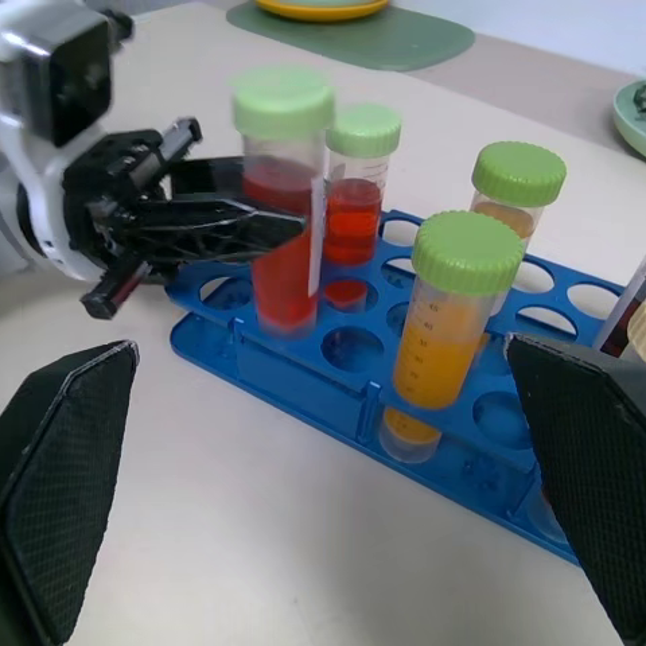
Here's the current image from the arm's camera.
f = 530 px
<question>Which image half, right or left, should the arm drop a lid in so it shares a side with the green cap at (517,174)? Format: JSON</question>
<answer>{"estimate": "right"}</answer>
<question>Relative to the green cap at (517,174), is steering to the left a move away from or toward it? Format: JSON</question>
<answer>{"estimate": "away from"}</answer>
